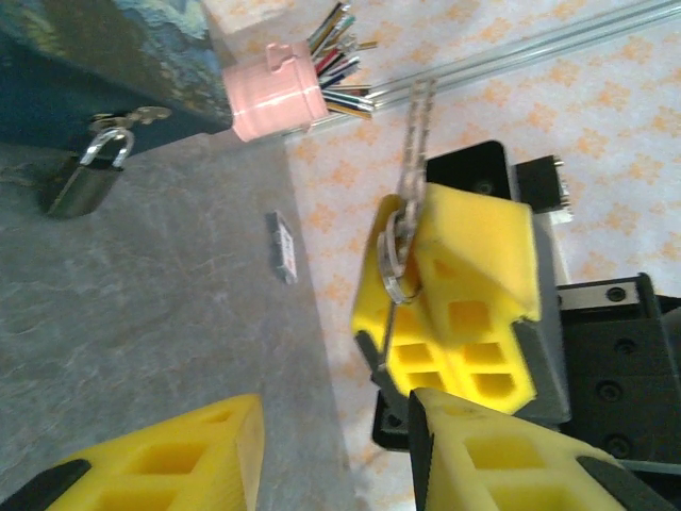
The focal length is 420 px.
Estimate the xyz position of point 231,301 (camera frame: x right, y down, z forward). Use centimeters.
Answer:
(-9.3, 4.1, 37.5)

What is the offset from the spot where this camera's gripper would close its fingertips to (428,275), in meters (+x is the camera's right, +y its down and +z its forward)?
(0.021, -0.030, 0.005)

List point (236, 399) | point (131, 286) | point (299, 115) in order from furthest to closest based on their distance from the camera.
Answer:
point (299, 115), point (131, 286), point (236, 399)

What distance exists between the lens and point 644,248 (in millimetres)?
675

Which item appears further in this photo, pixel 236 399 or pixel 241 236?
pixel 241 236

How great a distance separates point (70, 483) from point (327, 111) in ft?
1.606

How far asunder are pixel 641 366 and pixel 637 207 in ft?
2.324

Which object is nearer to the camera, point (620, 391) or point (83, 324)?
point (620, 391)

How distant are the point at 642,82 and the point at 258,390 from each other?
0.818 meters

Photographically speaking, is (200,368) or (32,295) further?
(200,368)

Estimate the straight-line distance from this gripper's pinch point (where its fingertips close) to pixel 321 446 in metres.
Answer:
0.490

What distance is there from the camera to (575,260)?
27.30 inches

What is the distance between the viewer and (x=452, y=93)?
790 mm

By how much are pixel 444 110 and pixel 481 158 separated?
66.0 centimetres

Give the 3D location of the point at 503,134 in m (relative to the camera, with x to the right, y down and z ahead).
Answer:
(0.307, -0.222, 0.758)

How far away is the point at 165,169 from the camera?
0.319m

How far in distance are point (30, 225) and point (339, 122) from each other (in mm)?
699

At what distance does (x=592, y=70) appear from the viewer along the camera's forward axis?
29.36 inches

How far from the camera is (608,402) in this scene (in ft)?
0.402

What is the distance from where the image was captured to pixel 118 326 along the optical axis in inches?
8.86

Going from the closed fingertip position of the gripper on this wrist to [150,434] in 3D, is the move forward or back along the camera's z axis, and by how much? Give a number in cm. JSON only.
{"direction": "back", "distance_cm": 2.2}

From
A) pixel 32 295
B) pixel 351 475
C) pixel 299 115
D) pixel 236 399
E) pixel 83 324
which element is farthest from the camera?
pixel 351 475

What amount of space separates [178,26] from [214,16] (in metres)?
0.412

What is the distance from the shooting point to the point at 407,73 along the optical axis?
77.6 centimetres

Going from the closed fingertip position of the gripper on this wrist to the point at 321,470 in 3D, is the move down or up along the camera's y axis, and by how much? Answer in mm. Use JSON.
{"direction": "down", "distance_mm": 227}

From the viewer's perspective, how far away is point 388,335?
110 mm

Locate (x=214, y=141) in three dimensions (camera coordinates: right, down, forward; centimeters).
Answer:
(-12.5, -12.0, 43.3)
